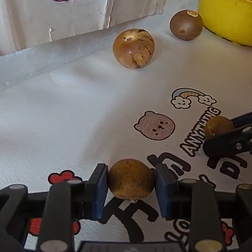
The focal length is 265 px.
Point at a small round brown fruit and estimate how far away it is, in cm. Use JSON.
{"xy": [130, 179], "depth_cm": 14.1}
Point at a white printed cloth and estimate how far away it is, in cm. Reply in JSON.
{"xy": [22, 137], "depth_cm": 18.7}
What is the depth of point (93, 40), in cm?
31.1
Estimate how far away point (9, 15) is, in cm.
18.8
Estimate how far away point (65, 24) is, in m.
0.248
